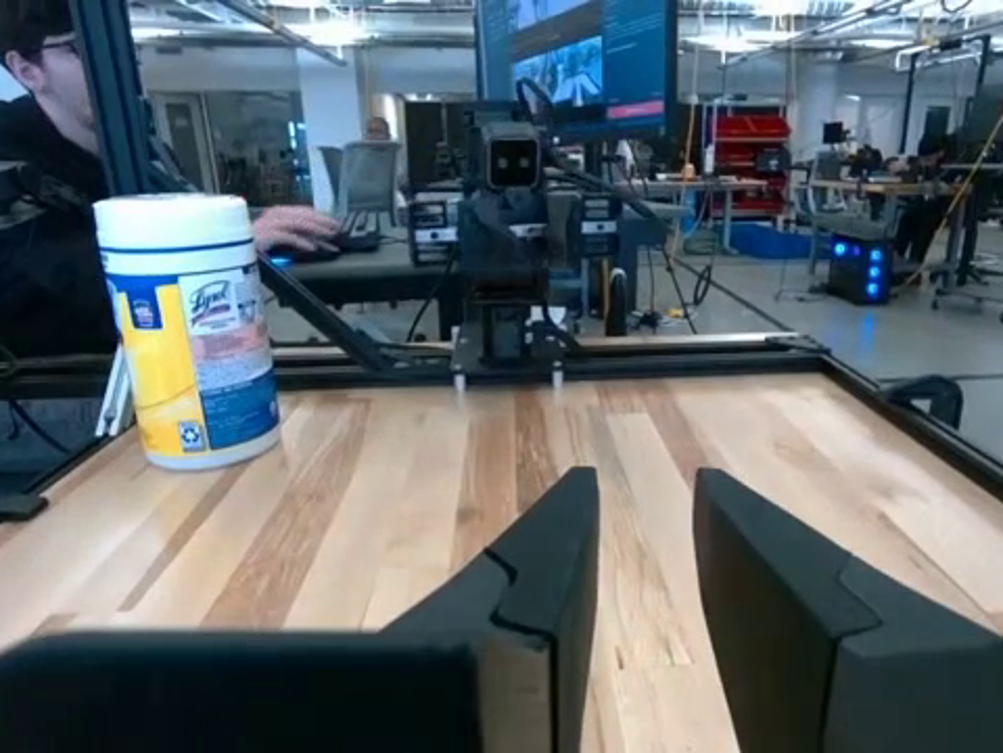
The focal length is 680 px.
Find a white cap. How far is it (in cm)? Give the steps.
Position in the image: (170, 222)
Opposite edges: (173, 195), (173, 252)
Span in pixels = 252 − 195 = 57 px
Actual span ≈ 4.2 cm
Depth = focal length × actual span ÷ span in pixels = 680 × 4.2 ÷ 57 = 50.1 cm
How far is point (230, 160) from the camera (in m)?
4.771
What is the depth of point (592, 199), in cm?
58.3
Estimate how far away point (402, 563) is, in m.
0.432
